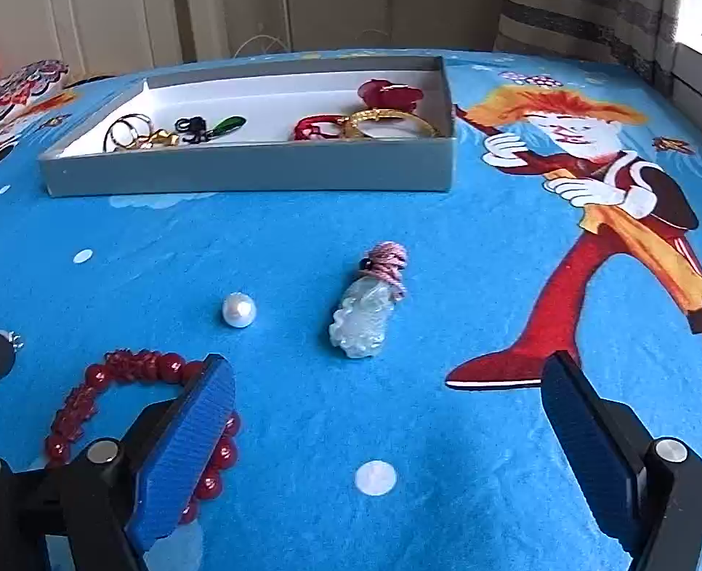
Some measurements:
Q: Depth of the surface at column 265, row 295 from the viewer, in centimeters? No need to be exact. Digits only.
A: 20
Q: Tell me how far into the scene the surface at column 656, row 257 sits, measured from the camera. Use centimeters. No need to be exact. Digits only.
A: 19
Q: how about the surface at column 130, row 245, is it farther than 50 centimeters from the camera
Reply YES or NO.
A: NO.
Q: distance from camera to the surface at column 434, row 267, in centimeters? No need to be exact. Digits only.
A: 20
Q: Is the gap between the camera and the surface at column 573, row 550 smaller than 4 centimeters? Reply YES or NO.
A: NO.
